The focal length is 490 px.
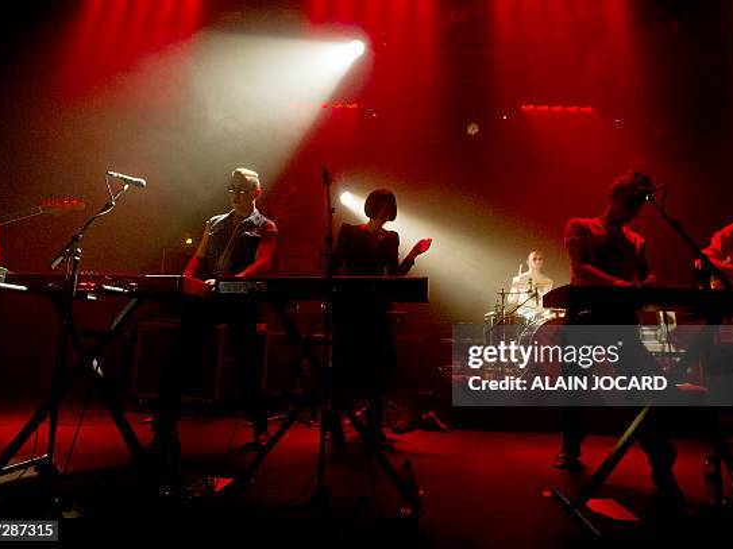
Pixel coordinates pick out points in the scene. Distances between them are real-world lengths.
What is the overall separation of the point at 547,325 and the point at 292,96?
5389mm

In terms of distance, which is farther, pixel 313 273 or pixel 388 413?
pixel 313 273

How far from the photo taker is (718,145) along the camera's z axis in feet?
25.6

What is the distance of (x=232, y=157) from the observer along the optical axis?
27.7ft

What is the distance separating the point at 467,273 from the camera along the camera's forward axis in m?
10.1

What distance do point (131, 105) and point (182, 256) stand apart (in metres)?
2.36

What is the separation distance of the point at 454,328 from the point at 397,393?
4.52 feet

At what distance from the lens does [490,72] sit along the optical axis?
7.67 m

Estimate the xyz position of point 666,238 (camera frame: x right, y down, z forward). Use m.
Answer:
(5.61, -0.68, 8.97)

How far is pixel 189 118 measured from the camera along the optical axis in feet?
25.2

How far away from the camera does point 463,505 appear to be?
109 inches

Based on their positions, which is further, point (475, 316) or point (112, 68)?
point (475, 316)

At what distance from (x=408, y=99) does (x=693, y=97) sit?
452cm

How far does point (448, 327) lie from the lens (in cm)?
713

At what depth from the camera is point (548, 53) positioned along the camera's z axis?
697 cm

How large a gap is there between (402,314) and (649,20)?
4.98 meters

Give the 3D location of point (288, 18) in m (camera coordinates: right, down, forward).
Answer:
(-1.02, -3.35, 6.37)

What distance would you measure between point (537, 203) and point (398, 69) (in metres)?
4.11

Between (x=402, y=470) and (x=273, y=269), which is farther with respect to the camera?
(x=273, y=269)

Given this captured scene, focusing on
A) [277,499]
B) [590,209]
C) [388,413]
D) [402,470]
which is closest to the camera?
[277,499]

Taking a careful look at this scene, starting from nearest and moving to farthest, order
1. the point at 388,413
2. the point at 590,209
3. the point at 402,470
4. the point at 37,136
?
the point at 402,470 < the point at 388,413 < the point at 37,136 < the point at 590,209

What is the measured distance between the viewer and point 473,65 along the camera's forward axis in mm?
7532

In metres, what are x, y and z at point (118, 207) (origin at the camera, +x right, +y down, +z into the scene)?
(-3.83, -1.04, 7.60)
